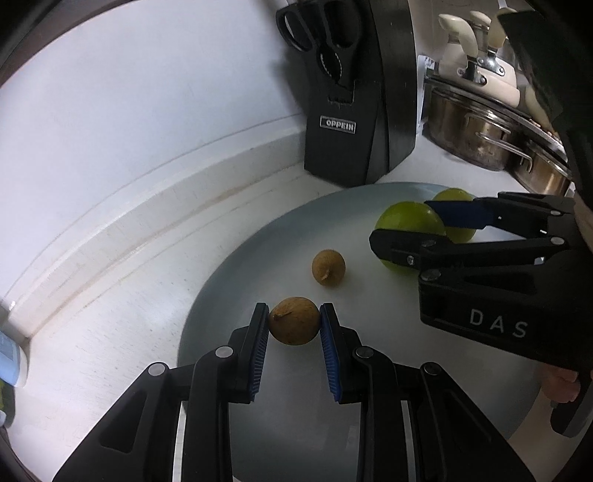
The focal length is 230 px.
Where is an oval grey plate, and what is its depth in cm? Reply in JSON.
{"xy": [295, 435], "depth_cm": 8.9}
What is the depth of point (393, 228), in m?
0.134
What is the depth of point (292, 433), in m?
0.090
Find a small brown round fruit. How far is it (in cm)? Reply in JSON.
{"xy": [295, 320], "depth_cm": 10.7}
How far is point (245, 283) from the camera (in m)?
0.146
